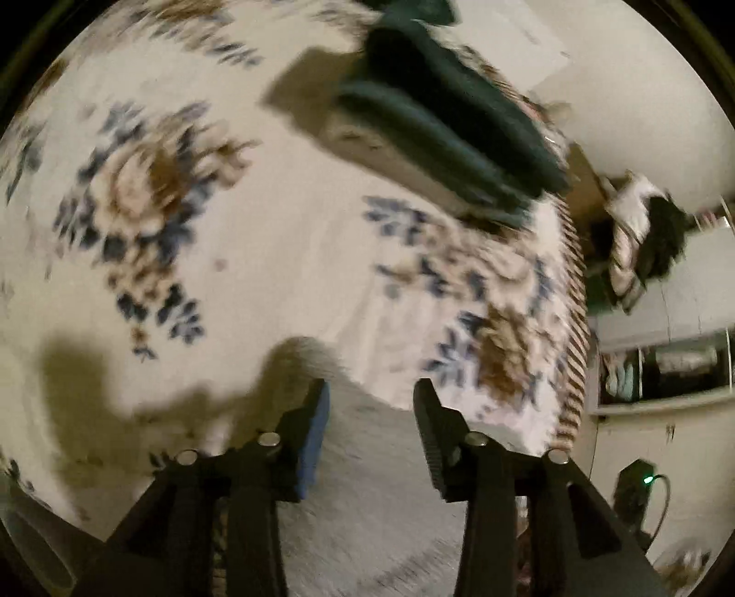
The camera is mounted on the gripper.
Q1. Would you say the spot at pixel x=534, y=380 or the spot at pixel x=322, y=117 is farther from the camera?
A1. The spot at pixel x=534, y=380 lies farther out.

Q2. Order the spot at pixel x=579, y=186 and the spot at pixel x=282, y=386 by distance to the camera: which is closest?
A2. Should be the spot at pixel x=282, y=386.

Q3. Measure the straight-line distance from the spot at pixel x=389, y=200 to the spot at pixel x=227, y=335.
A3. 21 cm

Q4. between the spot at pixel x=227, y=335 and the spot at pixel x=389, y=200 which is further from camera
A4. The spot at pixel x=389, y=200, I'd say.

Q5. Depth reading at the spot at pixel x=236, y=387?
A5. It's 18 cm away.

